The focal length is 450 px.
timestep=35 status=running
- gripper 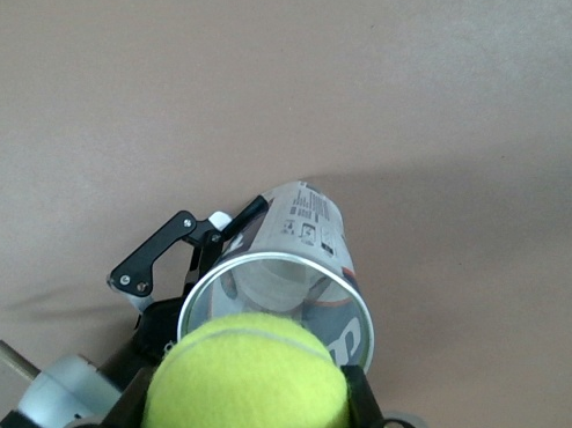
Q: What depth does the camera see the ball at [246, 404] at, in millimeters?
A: 115 millimetres
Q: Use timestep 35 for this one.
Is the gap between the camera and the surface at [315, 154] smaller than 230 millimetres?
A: no
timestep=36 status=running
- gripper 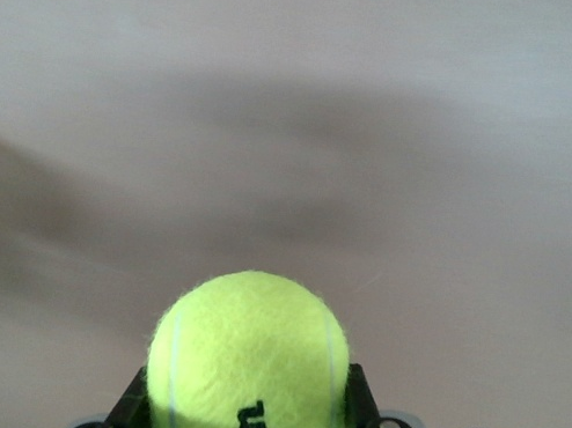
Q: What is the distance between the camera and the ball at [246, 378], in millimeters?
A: 123 millimetres
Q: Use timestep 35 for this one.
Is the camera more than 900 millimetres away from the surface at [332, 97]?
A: no
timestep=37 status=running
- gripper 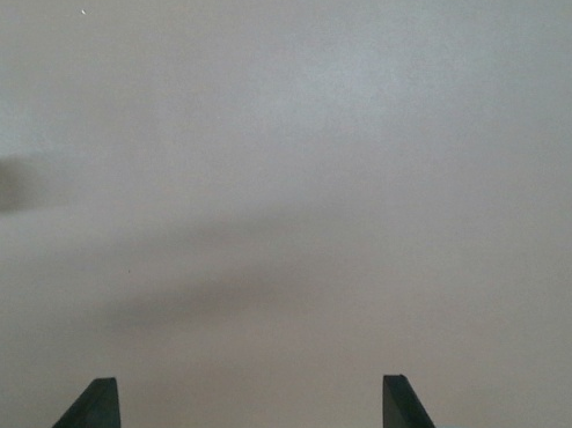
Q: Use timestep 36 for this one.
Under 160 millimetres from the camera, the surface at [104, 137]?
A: no
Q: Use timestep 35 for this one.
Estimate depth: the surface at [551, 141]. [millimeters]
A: 343 millimetres
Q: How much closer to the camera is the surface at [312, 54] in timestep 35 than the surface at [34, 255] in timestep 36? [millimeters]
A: 111 millimetres
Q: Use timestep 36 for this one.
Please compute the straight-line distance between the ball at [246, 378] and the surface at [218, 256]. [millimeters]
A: 278 millimetres
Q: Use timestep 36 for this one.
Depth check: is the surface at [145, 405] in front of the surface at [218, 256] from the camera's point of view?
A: yes
